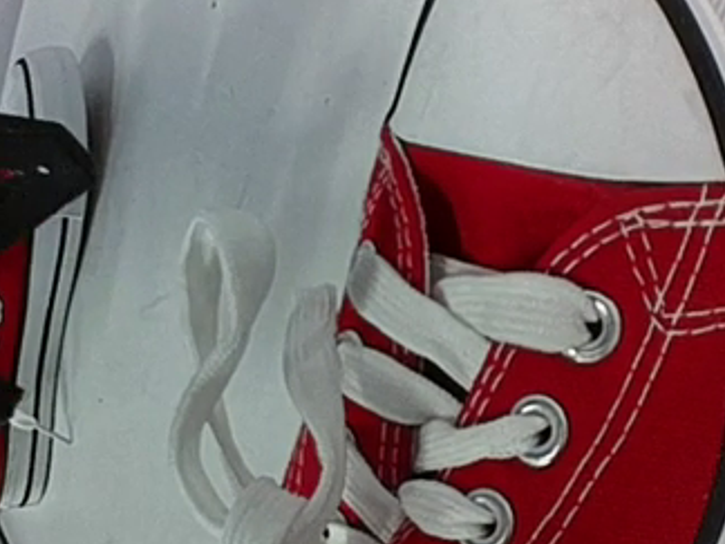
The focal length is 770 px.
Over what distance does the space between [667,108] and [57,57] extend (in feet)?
1.062

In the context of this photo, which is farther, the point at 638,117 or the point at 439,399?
the point at 439,399

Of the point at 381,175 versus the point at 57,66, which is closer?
the point at 381,175

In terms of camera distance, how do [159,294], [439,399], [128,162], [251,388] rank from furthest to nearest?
[128,162]
[159,294]
[251,388]
[439,399]

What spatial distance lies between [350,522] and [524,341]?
45 millimetres

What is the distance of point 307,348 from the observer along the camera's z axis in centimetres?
13.4

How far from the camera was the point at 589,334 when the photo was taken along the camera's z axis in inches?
4.08

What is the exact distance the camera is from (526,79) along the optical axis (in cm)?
11.2

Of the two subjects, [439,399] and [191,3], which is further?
[191,3]

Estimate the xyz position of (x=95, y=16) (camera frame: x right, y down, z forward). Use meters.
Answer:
(-0.146, -0.143, 0.395)

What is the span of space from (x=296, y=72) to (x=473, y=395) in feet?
0.497

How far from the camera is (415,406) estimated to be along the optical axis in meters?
0.123

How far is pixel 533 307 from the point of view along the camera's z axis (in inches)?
4.18

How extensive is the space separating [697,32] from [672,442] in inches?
2.20

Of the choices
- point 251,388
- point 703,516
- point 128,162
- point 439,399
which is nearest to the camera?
point 703,516

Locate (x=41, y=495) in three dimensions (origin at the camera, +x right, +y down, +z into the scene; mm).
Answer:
(-172, 121, 379)

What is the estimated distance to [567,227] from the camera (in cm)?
10.9

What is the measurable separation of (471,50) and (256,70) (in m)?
0.150

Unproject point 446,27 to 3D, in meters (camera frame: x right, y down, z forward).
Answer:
(0.015, -0.041, 0.125)

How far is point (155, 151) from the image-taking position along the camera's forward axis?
1.019 ft

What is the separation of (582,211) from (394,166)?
0.037 meters

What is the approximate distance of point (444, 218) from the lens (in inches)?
5.08

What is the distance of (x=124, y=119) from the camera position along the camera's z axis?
344mm
